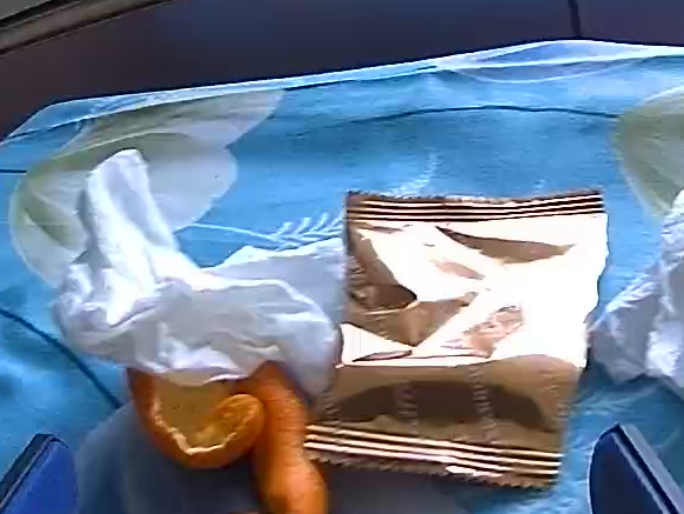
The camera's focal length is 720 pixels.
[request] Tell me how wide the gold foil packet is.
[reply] 70 millimeters
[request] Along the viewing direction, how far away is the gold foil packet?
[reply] 204 millimeters
